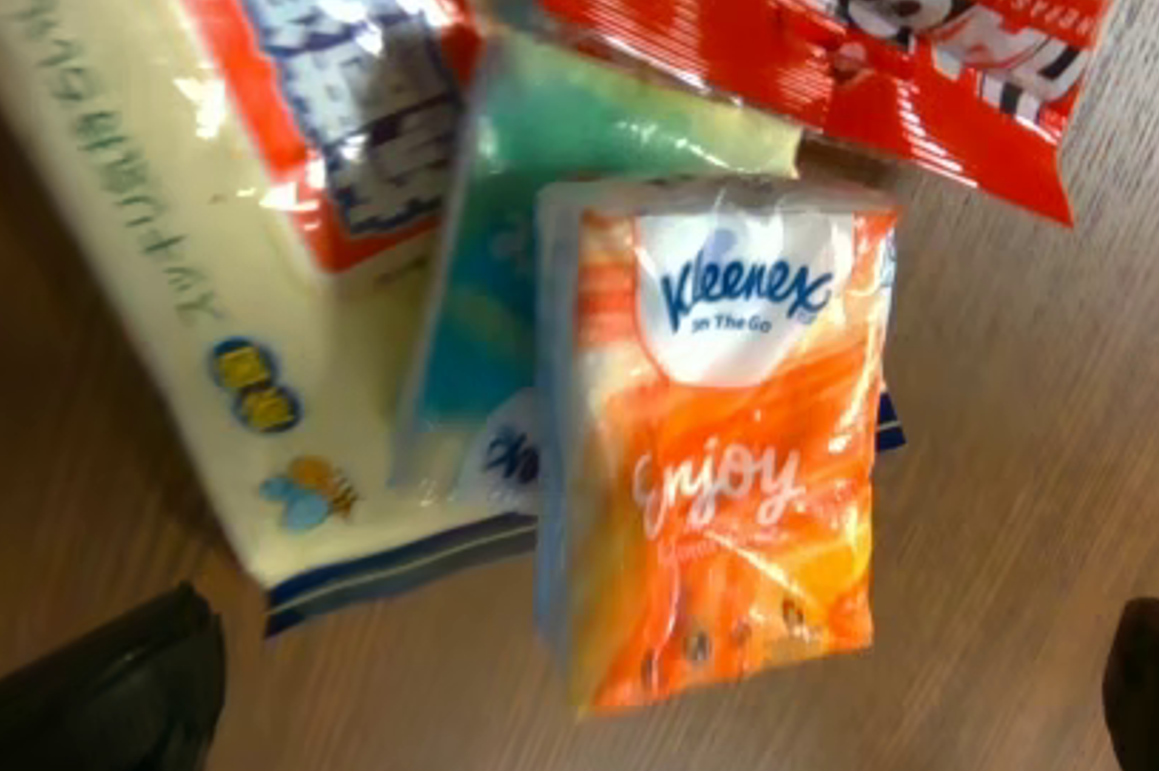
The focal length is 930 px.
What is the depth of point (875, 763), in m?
0.270
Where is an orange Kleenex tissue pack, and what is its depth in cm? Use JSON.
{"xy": [716, 277], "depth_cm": 12.6}
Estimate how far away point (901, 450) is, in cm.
23.5
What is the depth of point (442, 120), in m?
0.154
